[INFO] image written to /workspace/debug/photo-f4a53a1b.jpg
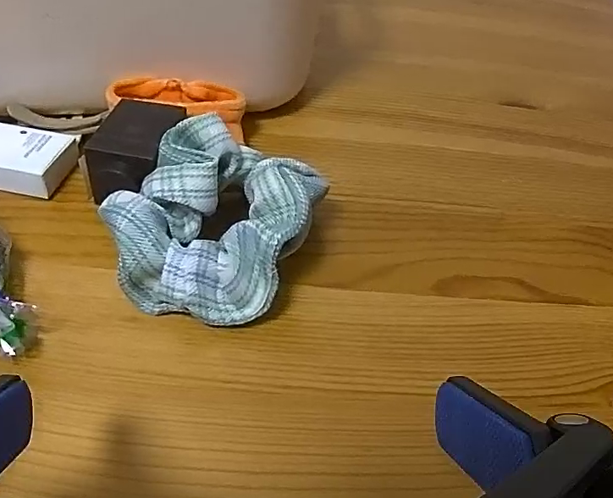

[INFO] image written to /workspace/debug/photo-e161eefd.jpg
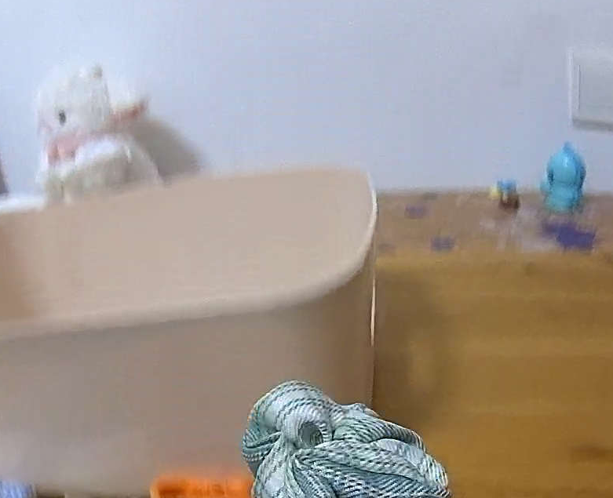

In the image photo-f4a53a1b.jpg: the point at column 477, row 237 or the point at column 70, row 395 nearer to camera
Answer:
Looking at the point at column 477, row 237 and the point at column 70, row 395, what sits nearer the lens is the point at column 70, row 395.
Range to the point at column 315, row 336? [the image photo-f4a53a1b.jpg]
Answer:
The point at column 315, row 336 has a depth from the camera of 22.9 centimeters.
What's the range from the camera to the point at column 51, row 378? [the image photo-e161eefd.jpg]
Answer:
The distance between the lens and the point at column 51, row 378 is 23.6 centimeters.
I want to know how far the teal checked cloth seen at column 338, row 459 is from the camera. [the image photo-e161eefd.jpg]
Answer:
The range from the camera to the teal checked cloth seen at column 338, row 459 is 12.1 centimeters.
